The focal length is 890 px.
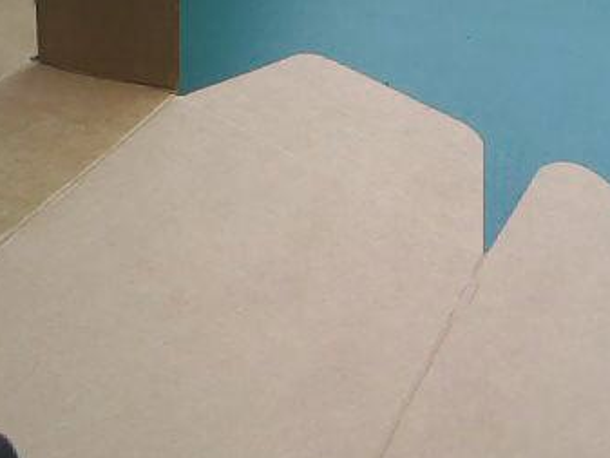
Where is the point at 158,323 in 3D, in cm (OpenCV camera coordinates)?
(-6.2, 4.0, 37.7)

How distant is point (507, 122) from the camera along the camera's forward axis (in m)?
0.534

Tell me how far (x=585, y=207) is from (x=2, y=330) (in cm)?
30.1

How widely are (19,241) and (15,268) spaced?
0.055 ft

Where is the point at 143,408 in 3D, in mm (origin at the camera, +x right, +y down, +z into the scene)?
(-62, 69, 345)

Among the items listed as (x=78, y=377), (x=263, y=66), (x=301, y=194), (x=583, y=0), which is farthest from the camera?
(x=583, y=0)

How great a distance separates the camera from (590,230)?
18.33 inches

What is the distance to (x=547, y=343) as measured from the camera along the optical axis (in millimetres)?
401

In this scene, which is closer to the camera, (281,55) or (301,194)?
(301,194)

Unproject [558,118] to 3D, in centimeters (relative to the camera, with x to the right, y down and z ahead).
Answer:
(15.4, -6.7, 54.4)

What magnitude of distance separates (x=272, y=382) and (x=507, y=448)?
0.099 metres

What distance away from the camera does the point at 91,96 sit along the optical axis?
49.1 cm

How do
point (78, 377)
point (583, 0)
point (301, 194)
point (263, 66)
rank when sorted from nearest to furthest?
point (78, 377) < point (301, 194) < point (263, 66) < point (583, 0)

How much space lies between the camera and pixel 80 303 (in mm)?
379

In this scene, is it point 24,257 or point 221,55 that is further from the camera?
point 221,55

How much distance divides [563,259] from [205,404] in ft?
0.660

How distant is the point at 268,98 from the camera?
0.514 meters

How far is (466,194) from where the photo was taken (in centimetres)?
47.3

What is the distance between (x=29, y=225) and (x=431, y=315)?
18.6 cm

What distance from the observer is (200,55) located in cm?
54.0

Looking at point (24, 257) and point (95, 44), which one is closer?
point (24, 257)

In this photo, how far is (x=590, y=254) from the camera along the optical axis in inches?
17.74

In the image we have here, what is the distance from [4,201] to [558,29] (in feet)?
1.310
